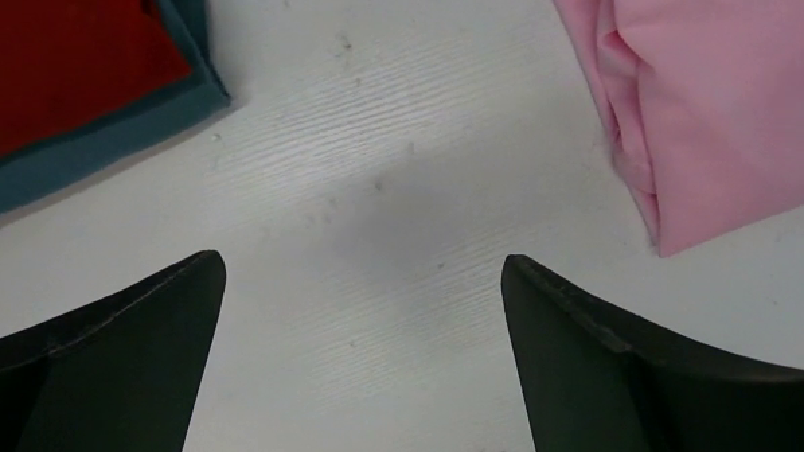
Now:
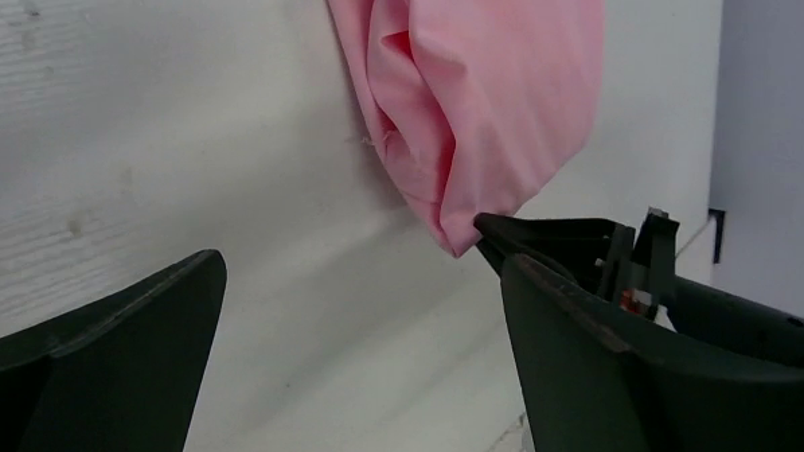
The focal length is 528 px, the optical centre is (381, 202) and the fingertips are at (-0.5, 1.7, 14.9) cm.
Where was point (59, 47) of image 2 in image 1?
[364, 64]
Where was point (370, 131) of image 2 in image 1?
[605, 125]
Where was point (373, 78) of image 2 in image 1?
[604, 75]
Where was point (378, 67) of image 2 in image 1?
[605, 65]
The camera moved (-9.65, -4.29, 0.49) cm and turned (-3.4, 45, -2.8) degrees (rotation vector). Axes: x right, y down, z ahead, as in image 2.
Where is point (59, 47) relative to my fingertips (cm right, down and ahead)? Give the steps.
In image 1: (364, 64)
Lens distortion: small
Corrected for the turn = (364, 64) rotated by (3.4, -45, 2.8) degrees = (-176, -59)
Disparity in x = -176 - 59 = -235 px
Pixels from centre = -176 - 381 = -557 px
Depth = (focal length × move right - pixels from centre × move ahead) / disparity = (528 × (-9.65) - (-557) × 0.49) / (-235) = (-5095.2 - (-272.93)) / (-235) = -4822.27 / (-235) = 20.5 cm
Right of the camera = (x - centre x) × depth / focal length = (59 - 381) × 20.5 / 528 = -12.5 cm
Down from the camera = (y - centre y) × depth / focal length = (47 - 202) × 20.5 / 528 = -6.0 cm
From the fingertips = (right, down, depth) - fingertips = (-12.5, -6.0, 20.5) - (-0.5, 1.7, 14.9) = (-12.0, -7.7, 5.6) cm
Between the fingers? no
